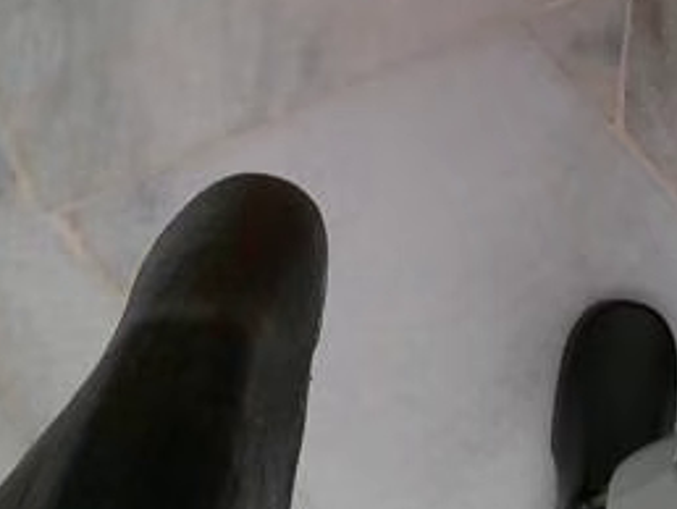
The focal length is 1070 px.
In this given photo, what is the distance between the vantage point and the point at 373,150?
2.097ft

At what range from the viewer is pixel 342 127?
0.64 meters

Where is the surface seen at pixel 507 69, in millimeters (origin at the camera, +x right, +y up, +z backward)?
(101, 110, -629)

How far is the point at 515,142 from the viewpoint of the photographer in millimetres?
629

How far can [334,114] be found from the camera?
0.64 meters

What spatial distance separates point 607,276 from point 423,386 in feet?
0.42

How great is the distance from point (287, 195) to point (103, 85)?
22.82 inches

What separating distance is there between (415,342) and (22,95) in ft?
0.92

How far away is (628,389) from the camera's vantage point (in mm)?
595

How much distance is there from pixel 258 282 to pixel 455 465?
1.865 feet

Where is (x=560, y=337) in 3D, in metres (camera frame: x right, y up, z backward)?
(0.132, -0.049, -0.629)

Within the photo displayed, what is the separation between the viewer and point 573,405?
60.7 centimetres

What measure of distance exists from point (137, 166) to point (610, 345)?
0.30 m

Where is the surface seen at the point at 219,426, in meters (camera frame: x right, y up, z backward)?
(-0.007, -0.011, -0.069)

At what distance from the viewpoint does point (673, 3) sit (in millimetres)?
616

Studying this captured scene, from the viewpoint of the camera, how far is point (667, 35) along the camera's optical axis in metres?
0.62

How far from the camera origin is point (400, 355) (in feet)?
2.10
